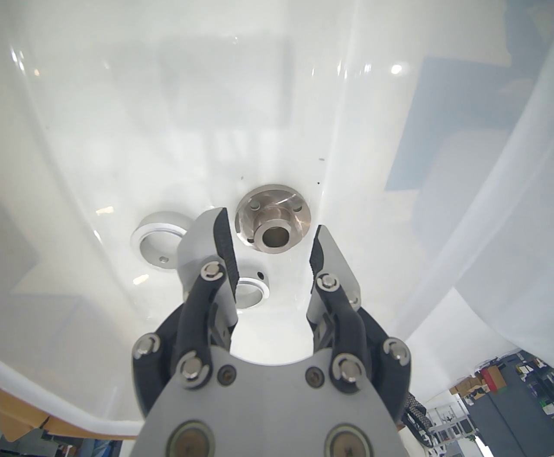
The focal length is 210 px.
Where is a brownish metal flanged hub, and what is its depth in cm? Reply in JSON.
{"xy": [273, 222], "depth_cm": 13.0}
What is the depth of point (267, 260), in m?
0.184
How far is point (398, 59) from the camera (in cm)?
10.6
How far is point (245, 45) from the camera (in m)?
0.098
